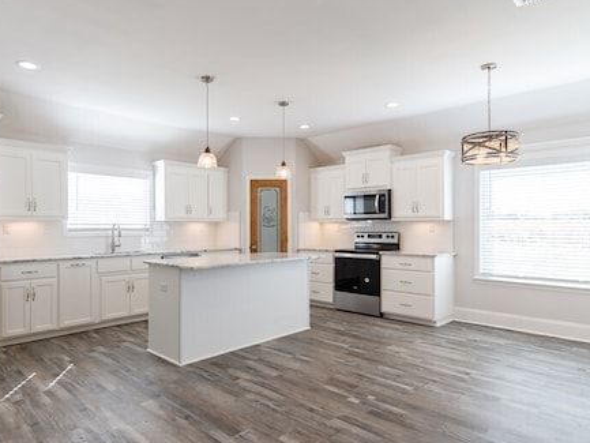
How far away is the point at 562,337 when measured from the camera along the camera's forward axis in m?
5.02

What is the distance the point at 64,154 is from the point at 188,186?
1.89m

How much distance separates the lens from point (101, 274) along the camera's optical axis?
5212 millimetres

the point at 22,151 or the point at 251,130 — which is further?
the point at 251,130

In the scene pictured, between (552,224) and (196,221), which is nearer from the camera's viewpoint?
(552,224)

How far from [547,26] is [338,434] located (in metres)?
3.25

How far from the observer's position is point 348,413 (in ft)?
9.63

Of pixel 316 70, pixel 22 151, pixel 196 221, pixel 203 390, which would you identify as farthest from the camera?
pixel 196 221

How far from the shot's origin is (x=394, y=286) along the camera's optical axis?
5838 mm

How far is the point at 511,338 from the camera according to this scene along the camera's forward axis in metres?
4.96

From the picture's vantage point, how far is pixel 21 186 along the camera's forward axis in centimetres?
476

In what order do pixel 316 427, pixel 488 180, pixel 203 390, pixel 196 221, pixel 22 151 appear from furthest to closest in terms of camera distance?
pixel 196 221 → pixel 488 180 → pixel 22 151 → pixel 203 390 → pixel 316 427

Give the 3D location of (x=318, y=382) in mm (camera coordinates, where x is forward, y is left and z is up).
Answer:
(3503, -184, -1341)

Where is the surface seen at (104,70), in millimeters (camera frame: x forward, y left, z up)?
(3863, 1810, 1429)

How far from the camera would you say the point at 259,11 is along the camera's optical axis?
291cm

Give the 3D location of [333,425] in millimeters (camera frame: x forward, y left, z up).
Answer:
(2751, -242, -1336)

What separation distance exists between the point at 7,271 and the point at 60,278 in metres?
0.57

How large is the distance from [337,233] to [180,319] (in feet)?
12.9

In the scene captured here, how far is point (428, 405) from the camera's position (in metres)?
3.09

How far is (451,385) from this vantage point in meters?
3.50

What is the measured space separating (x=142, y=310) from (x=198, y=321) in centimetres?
202

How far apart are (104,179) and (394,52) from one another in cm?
432

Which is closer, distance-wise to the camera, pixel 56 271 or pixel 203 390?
pixel 203 390
